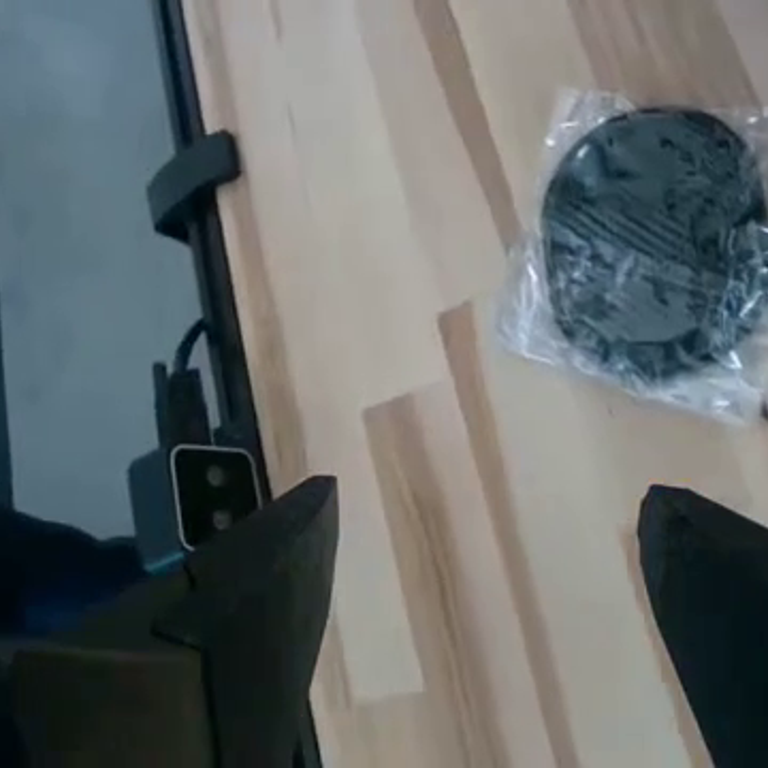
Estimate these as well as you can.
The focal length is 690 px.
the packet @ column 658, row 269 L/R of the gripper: right
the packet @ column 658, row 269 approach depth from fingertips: 13.6 centimeters
